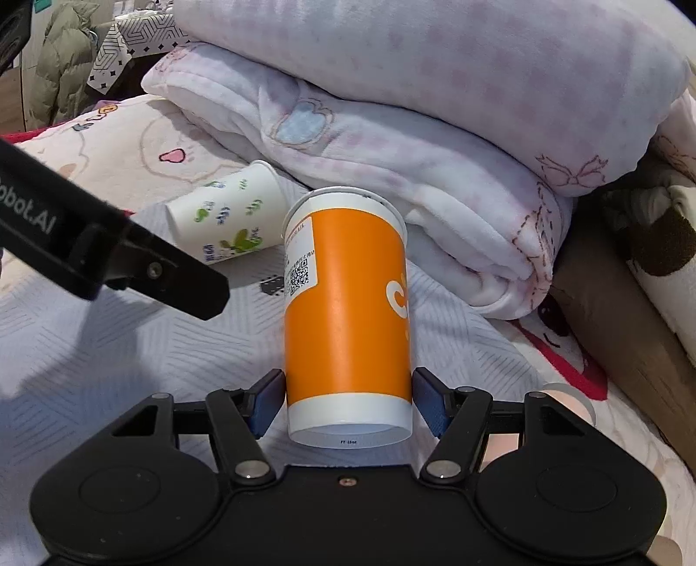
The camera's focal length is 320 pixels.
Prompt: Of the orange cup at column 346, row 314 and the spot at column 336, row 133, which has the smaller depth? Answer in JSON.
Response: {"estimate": "orange cup at column 346, row 314"}

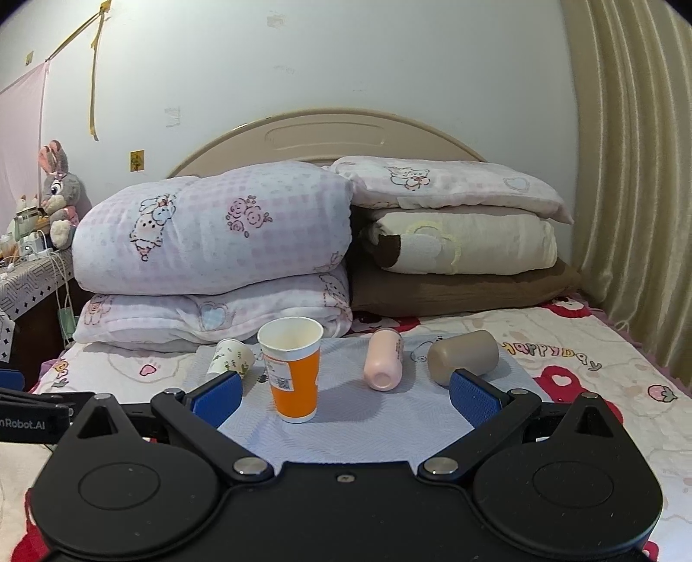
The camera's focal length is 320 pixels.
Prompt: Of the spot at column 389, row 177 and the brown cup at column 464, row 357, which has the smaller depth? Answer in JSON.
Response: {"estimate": "brown cup at column 464, row 357"}

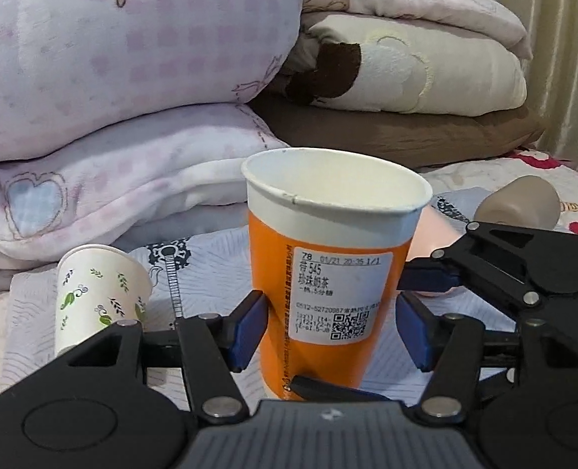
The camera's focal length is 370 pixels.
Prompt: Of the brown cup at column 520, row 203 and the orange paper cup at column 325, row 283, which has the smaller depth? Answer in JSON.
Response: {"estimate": "orange paper cup"}

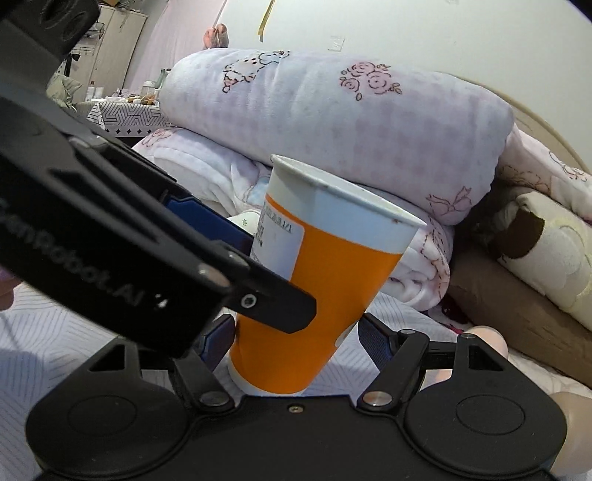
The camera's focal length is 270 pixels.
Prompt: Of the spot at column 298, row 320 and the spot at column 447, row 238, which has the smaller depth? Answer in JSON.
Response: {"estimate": "spot at column 298, row 320"}

